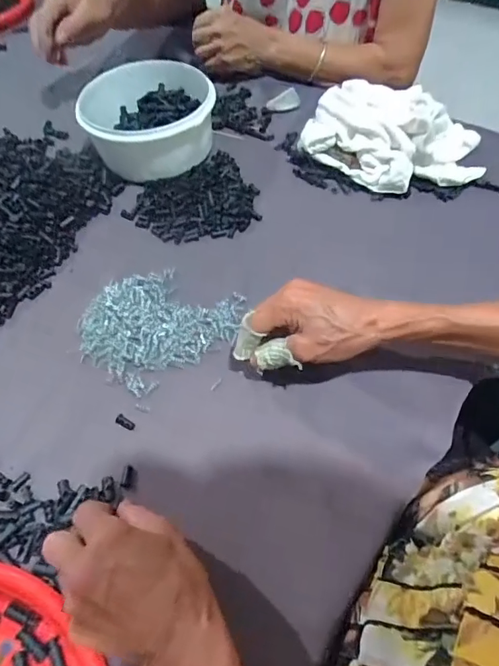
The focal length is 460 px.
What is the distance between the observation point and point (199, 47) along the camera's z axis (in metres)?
0.67

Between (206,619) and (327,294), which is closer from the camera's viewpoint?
(206,619)

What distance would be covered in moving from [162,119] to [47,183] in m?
0.17

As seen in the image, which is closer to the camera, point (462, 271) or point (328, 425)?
point (328, 425)

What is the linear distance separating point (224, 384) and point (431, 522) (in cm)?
19.8

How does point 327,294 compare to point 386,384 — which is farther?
point 386,384

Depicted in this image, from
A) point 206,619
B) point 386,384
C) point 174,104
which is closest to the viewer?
point 206,619

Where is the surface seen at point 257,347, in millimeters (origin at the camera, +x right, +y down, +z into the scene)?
(6, 12, 385)

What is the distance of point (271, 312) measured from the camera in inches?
14.18

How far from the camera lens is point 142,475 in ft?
1.22

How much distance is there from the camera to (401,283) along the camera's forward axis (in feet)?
2.39

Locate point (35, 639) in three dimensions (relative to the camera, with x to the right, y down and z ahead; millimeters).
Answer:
(-143, 204, 306)

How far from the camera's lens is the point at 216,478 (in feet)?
1.25

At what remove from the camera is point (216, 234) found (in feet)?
1.69

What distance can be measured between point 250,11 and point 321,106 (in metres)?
0.26

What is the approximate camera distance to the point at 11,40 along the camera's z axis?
789 millimetres

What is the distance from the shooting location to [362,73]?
667 mm

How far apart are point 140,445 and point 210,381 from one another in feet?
0.27

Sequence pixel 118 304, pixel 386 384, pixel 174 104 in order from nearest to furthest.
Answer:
pixel 386 384, pixel 118 304, pixel 174 104

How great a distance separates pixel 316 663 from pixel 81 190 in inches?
20.27

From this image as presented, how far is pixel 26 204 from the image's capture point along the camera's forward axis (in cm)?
51.4

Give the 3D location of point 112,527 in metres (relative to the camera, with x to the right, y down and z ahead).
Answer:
(-0.082, 0.117, 0.275)

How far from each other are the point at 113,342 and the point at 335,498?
0.24 m
